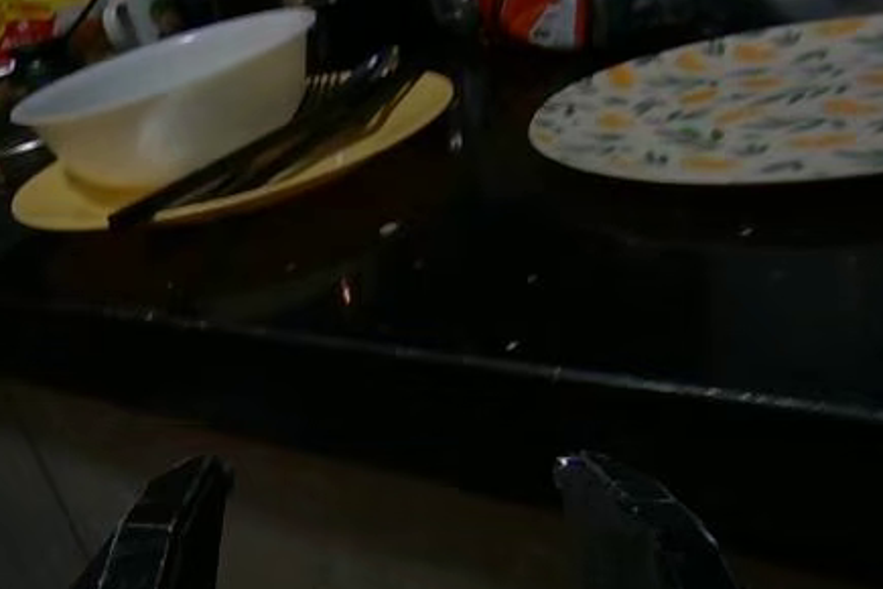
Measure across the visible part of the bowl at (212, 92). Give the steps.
Physical span ≈ 12.5 cm
Endpoints: (54, 151), (305, 58)
Apparent span = √((305 - 54)² + (151 - 58)²) = 268 px
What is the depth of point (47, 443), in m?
0.44
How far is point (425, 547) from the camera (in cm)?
29.8
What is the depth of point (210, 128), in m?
0.36
